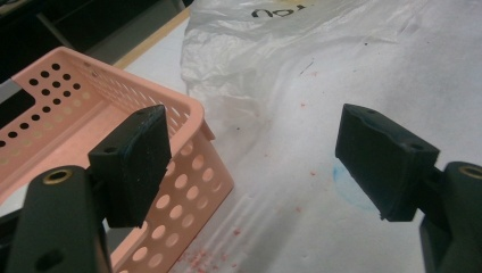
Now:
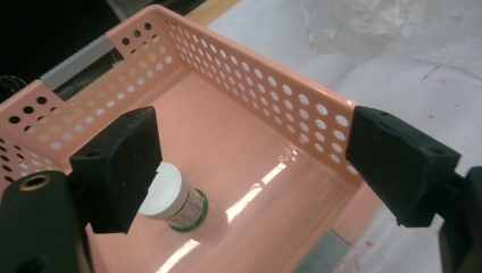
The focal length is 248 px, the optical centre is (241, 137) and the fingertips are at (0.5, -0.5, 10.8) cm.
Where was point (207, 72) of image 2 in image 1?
[121, 105]
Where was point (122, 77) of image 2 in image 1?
[35, 116]
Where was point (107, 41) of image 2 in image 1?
[12, 84]
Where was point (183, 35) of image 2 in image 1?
[93, 74]
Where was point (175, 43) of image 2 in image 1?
[89, 81]
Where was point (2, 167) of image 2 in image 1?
out of view
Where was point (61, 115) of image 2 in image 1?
out of view
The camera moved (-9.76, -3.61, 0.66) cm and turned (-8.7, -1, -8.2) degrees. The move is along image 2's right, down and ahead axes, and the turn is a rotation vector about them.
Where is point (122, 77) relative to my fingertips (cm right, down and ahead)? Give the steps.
Same point in image 1: (35, 116)
Lens distortion: small
Corrected for the turn = (35, 116) rotated by (8.7, 1, 8.2) degrees = (43, 48)
Disparity in x = 43 − 122 = -79 px
Pixels from centre = 43 − 241 = -198 px
Depth = (focal length × move right − pixels from centre × move ahead) ÷ disparity = (248 × (-9.76) − (-198) × 0.66) ÷ (-79) = (-2420.48 − (-130.68)) ÷ (-79) = -2289.8 ÷ (-79) = 29.0 cm
Right of the camera ≈ -14.1 cm
Down from the camera ≈ -7.0 cm
From the fingertips = (right, down, depth) − fingertips = (-14.1, -7.0, 29.0) − (0.5, -0.5, 10.8) = (-14.6, -6.5, 18.2) cm
Would closing now pinch that exact spot? no
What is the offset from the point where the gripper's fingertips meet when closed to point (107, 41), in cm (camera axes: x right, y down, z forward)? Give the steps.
Same point in image 1: (12, 84)
Lens distortion: small
Corrected for the turn = (12, 84) rotated by (8.7, 1, 8.2) degrees = (20, 10)
Disparity in x = 20 − 107 = -87 px
Pixels from centre = 20 − 241 = -221 px
Depth = (focal length × move right − pixels from centre × move ahead) ÷ disparity = (248 × (-9.76) − (-221) × 0.66) ÷ (-87) = (-2420.48 − (-145.86)) ÷ (-87) = -2274.62 ÷ (-87) = 26.1 cm
Right of the camera ≈ -14.3 cm
Down from the camera ≈ -10.2 cm
From the fingertips = (right, down, depth) − fingertips = (-14.3, -10.2, 26.1) − (0.5, -0.5, 10.8) = (-14.8, -9.7, 15.3) cm
Would closing now pinch that exact spot? no
